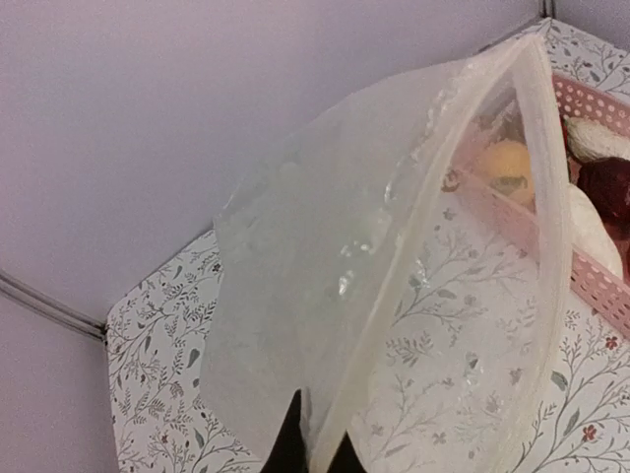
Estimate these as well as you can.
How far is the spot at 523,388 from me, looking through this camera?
9.7 inches
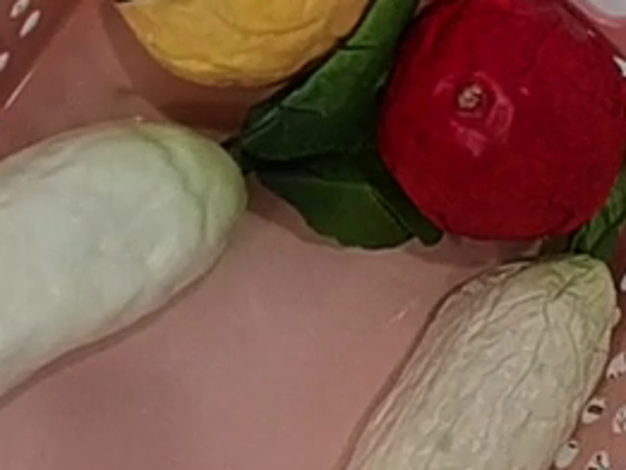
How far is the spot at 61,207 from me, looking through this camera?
7.0 inches
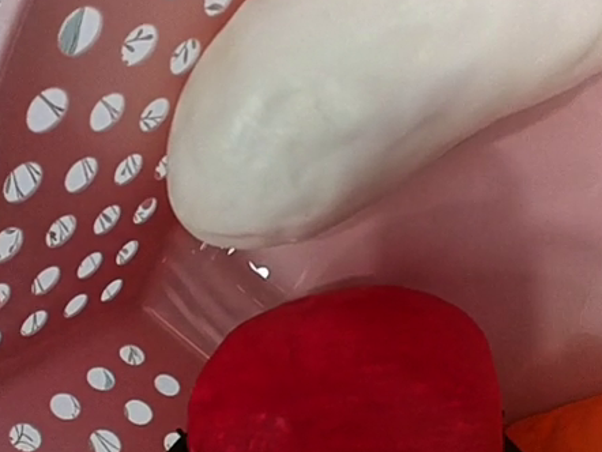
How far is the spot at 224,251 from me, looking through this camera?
5.6 inches
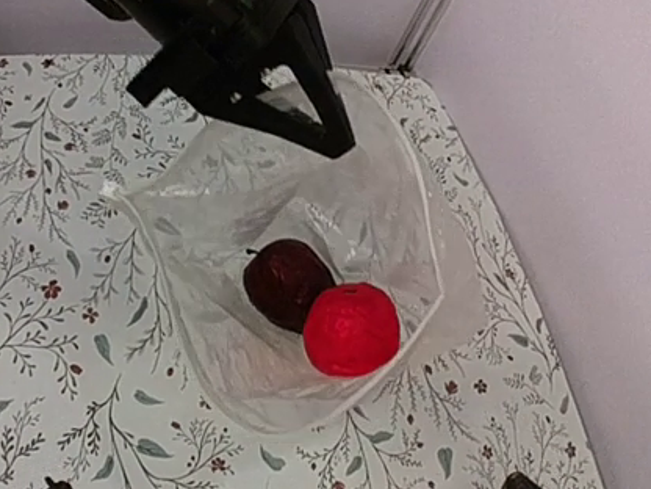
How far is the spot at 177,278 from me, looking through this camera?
19.7 inches
